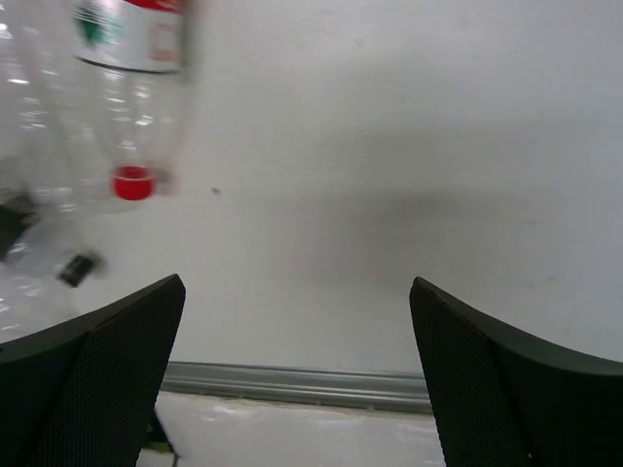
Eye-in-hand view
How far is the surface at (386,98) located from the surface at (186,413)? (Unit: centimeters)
43.5 cm
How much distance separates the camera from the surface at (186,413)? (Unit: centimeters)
47.6 cm
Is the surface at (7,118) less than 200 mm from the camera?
no
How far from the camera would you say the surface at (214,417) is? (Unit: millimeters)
467 mm
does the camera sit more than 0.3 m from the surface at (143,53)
no
